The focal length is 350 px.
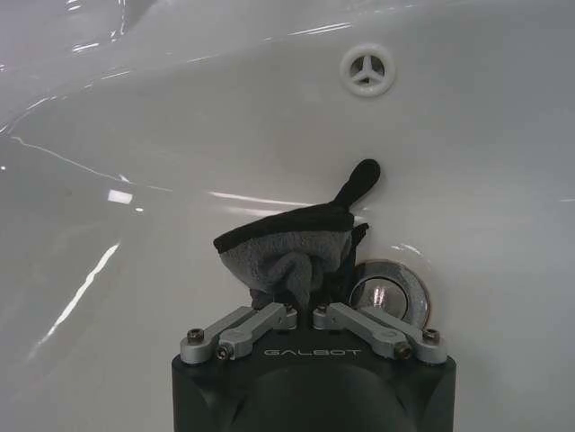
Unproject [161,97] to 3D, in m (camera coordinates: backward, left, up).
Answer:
(-0.237, 0.082, 0.082)

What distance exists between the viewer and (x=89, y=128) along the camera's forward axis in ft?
0.85

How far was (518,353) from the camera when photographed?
17.9 cm

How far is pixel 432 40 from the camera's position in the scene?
0.17 meters

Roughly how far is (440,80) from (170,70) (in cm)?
16.3

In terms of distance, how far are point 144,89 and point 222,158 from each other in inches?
2.73

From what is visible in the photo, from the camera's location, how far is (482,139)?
7.51 inches

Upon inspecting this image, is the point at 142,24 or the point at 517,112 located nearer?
the point at 517,112

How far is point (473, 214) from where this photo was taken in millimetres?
208

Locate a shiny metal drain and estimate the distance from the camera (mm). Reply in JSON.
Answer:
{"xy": [393, 292], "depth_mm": 213}

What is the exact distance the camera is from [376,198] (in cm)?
23.1

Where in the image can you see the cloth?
(289,253)

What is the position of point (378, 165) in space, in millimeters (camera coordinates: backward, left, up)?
(-220, -60, 34)

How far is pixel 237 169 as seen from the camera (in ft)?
0.84

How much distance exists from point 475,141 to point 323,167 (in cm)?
9.0

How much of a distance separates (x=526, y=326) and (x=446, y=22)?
0.520 ft

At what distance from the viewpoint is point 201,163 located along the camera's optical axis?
0.26 m

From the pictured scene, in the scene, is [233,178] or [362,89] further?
[233,178]

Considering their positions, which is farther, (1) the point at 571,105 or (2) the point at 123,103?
(2) the point at 123,103
